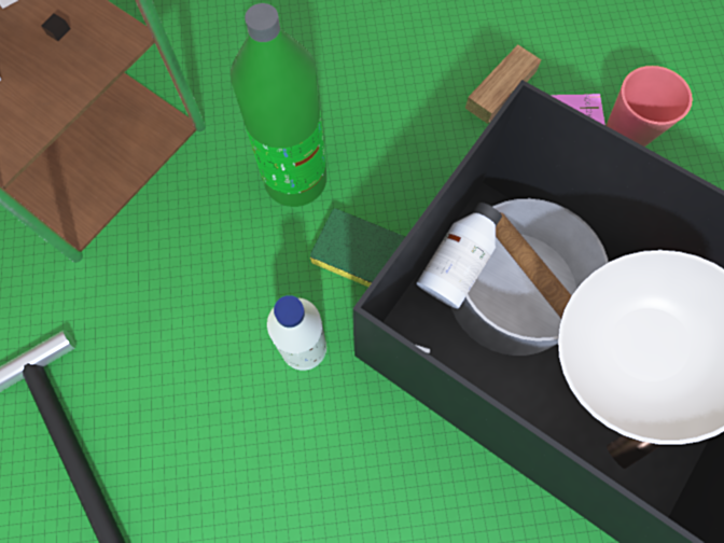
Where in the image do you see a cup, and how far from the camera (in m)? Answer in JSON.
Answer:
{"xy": [650, 102], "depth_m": 0.845}

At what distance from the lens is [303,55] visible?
0.607 m

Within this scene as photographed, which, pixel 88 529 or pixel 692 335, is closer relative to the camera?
pixel 692 335

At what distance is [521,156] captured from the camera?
0.739 m

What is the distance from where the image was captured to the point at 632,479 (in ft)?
2.356

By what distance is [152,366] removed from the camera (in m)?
0.759

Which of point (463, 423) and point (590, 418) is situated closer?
point (463, 423)

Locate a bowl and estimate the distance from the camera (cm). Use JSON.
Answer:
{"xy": [665, 347], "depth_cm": 59.8}

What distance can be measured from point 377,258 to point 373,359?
5.51 inches

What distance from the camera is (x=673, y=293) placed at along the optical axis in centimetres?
59.4

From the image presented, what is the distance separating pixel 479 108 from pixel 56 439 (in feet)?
2.259

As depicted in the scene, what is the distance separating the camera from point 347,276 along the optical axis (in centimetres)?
79.0

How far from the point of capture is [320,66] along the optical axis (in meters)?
0.905

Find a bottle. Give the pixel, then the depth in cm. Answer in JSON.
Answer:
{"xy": [280, 109], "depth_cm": 61.5}

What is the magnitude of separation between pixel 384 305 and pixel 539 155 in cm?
25.0

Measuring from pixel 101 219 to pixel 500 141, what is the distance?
53.1 cm

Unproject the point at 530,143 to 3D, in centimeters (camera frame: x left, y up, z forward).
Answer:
(-19.2, 14.6, 70.8)

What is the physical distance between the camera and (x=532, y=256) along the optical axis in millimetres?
705

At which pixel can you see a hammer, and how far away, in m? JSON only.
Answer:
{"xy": [58, 427], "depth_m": 0.710}

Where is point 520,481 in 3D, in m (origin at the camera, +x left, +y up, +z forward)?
(-0.184, -0.243, 0.719)
